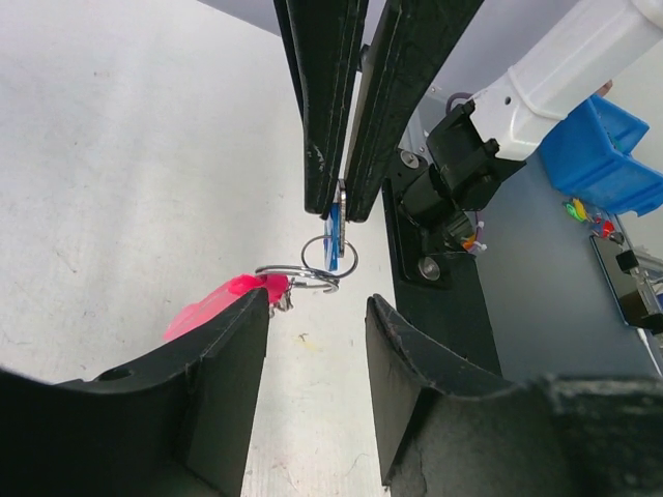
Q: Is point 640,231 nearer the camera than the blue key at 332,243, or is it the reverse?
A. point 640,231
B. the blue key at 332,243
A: B
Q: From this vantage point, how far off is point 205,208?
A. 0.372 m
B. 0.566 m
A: A
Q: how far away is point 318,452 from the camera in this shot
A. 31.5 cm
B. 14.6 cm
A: A
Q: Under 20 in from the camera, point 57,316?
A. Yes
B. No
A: A
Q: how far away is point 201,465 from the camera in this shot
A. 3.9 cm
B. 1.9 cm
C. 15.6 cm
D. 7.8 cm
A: D
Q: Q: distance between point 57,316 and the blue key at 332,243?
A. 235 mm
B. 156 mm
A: A
